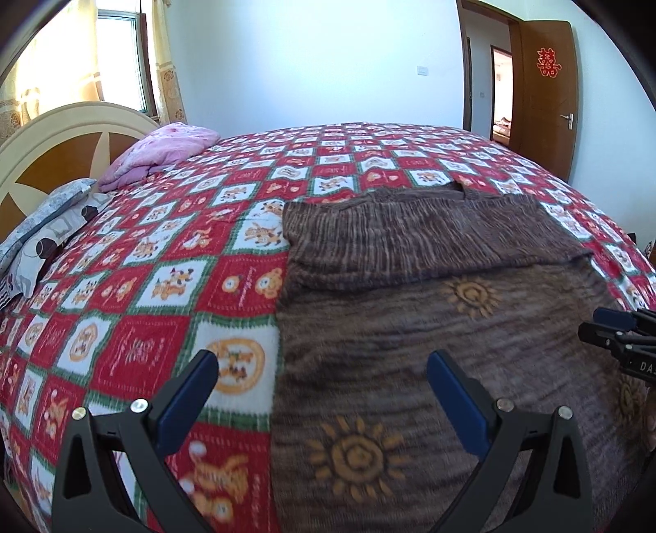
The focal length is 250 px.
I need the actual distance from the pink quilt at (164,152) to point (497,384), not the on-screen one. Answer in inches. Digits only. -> 47.8
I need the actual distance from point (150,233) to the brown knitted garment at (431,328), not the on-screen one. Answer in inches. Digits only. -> 17.4
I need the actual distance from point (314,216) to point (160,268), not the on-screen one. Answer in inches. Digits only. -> 8.0
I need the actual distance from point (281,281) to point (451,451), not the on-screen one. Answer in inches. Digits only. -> 7.9
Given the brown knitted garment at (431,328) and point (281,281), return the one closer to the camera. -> brown knitted garment at (431,328)
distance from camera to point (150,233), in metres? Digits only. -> 0.363
